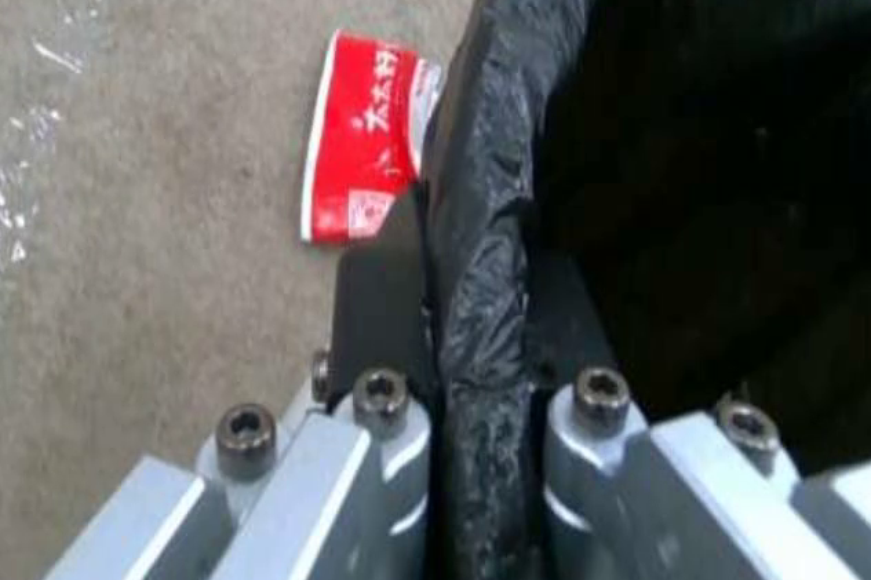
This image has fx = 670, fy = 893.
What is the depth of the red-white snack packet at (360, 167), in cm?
49.0
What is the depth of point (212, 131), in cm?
48.3
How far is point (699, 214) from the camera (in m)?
0.192
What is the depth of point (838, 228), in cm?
19.0
